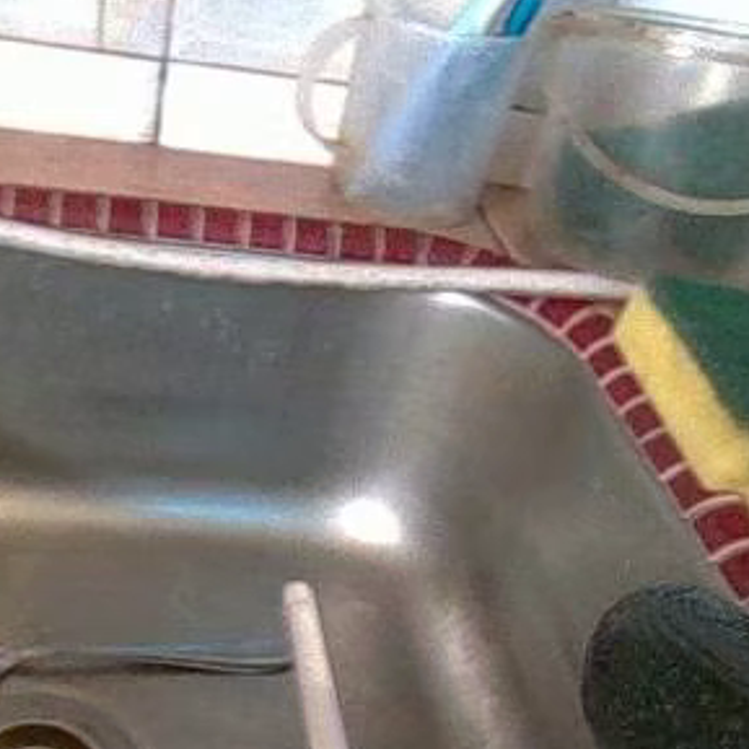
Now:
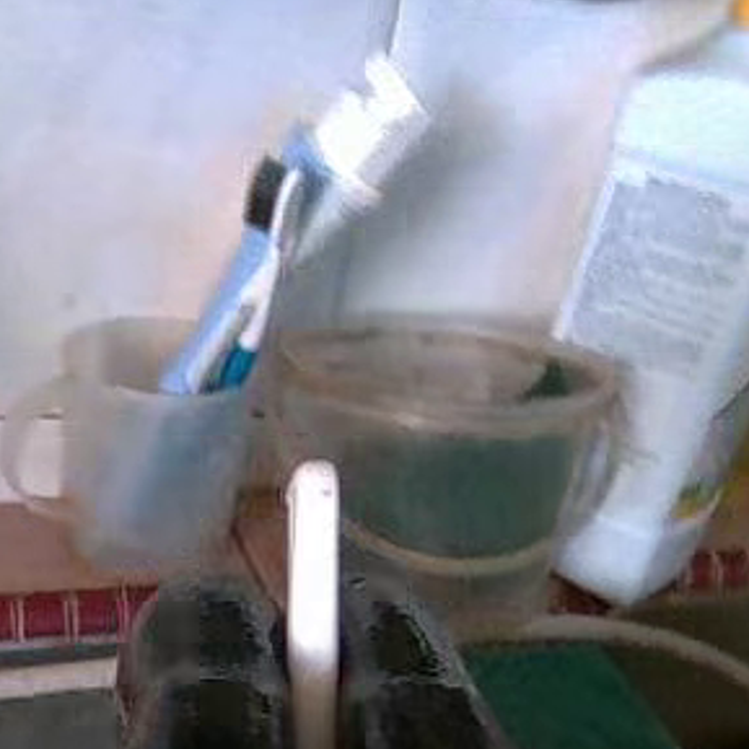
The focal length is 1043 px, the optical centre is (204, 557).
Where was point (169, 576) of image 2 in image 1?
[422, 221]
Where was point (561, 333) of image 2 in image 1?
out of view
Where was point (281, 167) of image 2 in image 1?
out of view
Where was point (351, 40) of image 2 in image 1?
out of view
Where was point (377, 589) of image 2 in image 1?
on the gripper
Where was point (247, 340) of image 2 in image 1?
out of view
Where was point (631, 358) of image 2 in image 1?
out of view
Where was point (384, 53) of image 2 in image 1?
out of view
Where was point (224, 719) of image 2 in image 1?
on the gripper
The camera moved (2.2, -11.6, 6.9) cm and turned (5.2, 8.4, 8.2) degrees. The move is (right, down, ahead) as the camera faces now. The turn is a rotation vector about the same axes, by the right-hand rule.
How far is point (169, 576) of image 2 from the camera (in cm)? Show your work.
Same point in image 1: (422, 221)
Lens distortion: small
With the camera's turn undone = (422, 221) rotated by (-5.2, -8.4, -8.2) degrees = (222, 312)
Shift in y = 312 - 576 = -264 px
Pixels from centre = 312 - 557 = -245 px
Depth = (focal length × move down - pixels from centre × move ahead) / shift = (1043 × (-11.6) - (-245) × 6.9) / (-264) = (-12098.8 - (-1690.5)) / (-264) = -10408.3 / (-264) = 39.4 cm
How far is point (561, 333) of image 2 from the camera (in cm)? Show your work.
Same point in image 1: out of view, so can't triangulate
Estimated depth ≈ 39.2 cm
